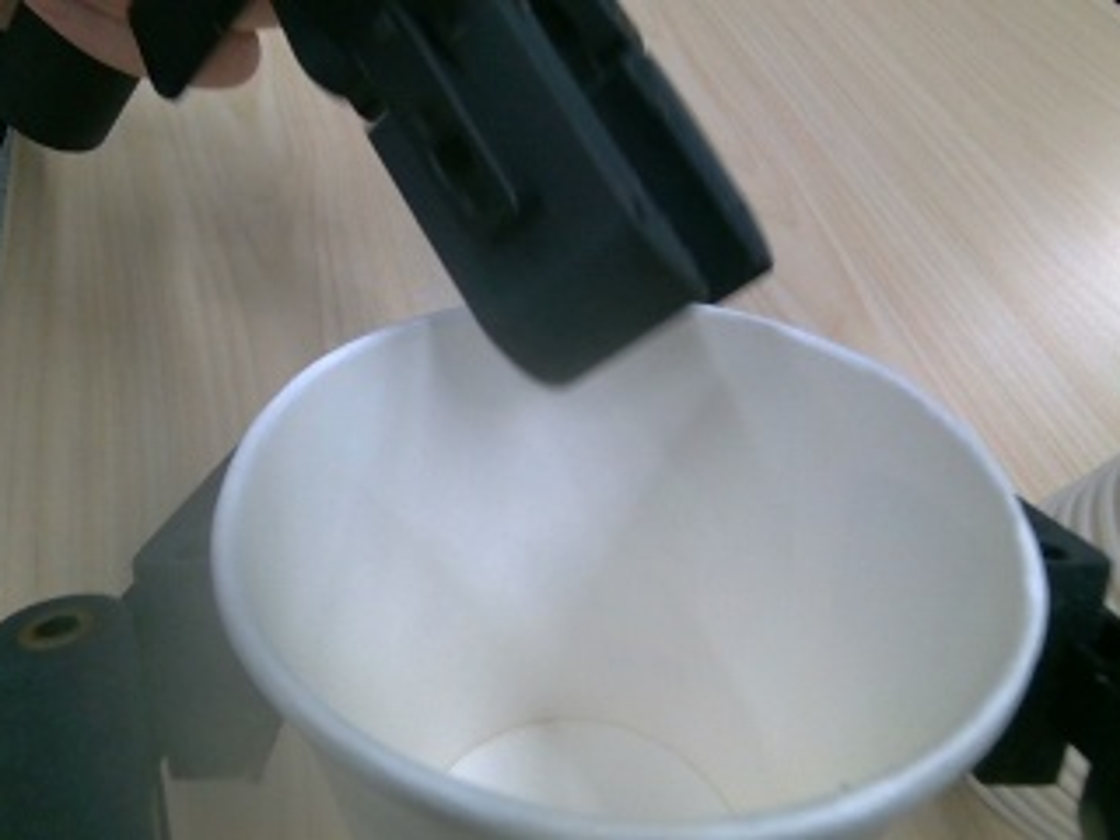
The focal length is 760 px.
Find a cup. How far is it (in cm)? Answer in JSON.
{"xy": [631, 603], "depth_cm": 10.2}
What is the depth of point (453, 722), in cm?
11.1
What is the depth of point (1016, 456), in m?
0.230
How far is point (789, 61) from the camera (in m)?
0.353
